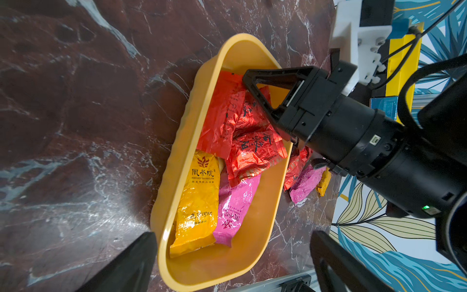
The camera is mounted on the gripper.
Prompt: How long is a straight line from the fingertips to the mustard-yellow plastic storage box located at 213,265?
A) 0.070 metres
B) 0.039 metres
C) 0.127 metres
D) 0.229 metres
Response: C

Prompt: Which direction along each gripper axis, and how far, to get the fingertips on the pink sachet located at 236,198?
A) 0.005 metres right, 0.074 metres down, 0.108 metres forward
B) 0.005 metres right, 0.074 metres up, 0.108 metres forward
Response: A

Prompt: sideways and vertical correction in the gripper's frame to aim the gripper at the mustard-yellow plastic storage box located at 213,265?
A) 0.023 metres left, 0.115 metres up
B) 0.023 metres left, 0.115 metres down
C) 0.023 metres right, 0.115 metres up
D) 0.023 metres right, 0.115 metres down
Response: B

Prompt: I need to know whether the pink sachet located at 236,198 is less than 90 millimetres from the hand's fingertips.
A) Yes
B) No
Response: B

